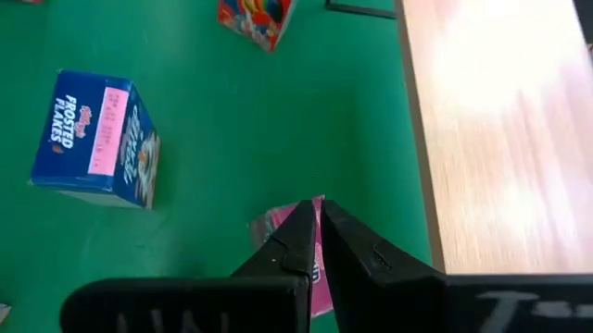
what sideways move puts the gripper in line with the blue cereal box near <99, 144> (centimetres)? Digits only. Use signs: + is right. -12.4
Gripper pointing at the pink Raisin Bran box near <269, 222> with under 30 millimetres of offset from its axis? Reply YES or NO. NO.
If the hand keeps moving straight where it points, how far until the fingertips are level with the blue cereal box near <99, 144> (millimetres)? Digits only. 70
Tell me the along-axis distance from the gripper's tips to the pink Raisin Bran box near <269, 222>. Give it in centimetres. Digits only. 8.2
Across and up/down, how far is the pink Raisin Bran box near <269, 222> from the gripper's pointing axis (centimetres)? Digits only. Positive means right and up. (-2.8, -5.3)
